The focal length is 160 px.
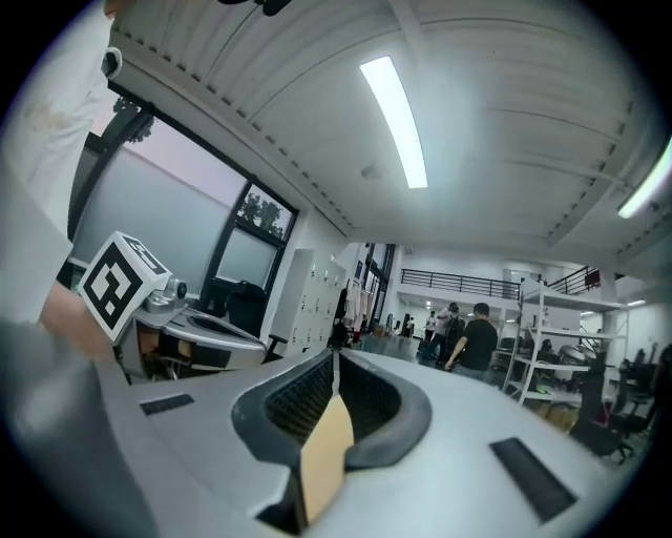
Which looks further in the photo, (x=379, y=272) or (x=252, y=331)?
(x=379, y=272)

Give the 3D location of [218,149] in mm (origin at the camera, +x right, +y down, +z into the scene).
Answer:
(-1438, -1517, 1409)

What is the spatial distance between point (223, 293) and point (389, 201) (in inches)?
101.35

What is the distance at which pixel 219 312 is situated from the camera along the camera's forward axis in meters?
1.710

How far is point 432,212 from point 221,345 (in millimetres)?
2644

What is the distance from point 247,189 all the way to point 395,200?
204.0 centimetres

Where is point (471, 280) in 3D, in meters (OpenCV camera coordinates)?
(4.337, 0.240, 4.143)

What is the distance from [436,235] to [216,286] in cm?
327.2

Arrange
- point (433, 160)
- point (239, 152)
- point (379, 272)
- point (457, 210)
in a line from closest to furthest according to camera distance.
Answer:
point (433, 160), point (239, 152), point (457, 210), point (379, 272)

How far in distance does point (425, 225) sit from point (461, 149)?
4.711 ft

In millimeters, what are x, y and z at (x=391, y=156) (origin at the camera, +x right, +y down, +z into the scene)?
(591, -1234, 1416)

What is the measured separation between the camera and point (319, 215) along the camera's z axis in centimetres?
257.8

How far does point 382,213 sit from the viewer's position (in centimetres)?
249.0

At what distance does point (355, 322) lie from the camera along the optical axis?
334.9cm

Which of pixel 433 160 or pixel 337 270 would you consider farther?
pixel 337 270

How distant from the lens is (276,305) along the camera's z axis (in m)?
2.151

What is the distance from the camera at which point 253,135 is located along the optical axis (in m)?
1.363

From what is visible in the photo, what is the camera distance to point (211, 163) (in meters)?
1.428

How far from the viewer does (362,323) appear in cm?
376.1

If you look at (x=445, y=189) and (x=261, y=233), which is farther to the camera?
(x=261, y=233)

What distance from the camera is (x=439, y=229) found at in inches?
91.61

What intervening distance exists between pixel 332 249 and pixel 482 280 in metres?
4.844

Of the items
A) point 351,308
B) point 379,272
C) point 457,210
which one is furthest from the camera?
point 379,272
